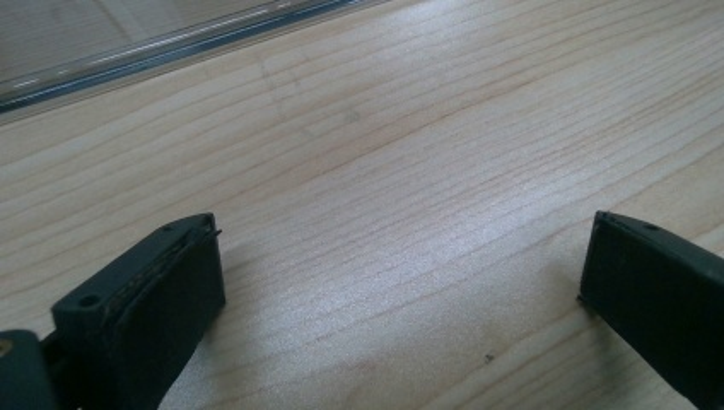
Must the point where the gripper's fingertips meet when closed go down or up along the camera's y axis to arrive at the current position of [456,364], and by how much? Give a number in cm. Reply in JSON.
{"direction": "down", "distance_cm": 3.1}

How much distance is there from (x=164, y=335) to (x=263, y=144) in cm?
6.9

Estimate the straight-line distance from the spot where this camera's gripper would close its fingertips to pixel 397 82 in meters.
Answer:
0.053

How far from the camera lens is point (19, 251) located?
0.105 metres

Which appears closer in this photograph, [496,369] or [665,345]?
[665,345]

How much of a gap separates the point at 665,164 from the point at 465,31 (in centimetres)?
8.1

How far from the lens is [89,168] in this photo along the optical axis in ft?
0.383

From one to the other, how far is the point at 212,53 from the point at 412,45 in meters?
0.075

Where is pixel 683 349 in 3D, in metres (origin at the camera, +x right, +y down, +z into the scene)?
(0.055, 0.025, 0.063)

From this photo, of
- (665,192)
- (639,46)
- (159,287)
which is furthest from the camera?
(639,46)

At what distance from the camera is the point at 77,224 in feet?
0.355

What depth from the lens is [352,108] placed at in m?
0.125

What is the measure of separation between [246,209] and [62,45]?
10.6 cm

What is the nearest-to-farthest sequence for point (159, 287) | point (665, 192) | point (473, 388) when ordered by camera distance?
point (159, 287) < point (473, 388) < point (665, 192)

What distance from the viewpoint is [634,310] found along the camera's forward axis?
0.072m

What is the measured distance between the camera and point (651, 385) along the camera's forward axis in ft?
0.286

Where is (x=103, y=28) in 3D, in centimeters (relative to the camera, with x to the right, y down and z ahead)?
(-10.2, -7.0, 14.4)

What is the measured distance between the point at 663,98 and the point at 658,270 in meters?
0.090

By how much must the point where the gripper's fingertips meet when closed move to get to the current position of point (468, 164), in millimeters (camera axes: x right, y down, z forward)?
(23, -20, 1)

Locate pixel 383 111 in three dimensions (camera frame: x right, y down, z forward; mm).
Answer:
(7, -31, 124)

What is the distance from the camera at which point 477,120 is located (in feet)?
0.401

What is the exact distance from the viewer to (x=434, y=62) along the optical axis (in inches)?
5.28

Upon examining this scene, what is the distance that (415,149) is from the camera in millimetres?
118

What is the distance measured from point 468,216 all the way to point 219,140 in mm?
82

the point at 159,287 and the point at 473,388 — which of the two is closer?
the point at 159,287

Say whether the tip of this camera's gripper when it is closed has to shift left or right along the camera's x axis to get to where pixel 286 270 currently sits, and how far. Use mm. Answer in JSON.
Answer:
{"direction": "left", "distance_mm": 30}

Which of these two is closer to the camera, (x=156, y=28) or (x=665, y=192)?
(x=665, y=192)
